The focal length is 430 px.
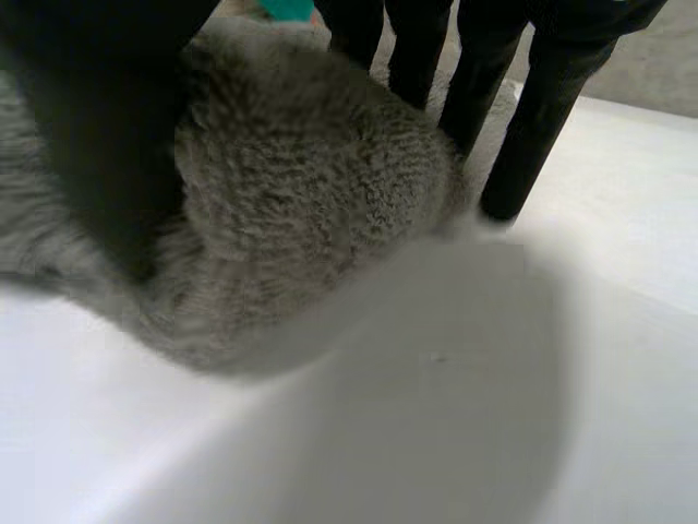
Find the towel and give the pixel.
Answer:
[305, 187]

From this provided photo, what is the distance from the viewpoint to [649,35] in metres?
0.528

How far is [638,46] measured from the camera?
1.762ft

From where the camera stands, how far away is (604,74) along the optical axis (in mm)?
569

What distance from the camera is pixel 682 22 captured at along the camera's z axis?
1.662 feet
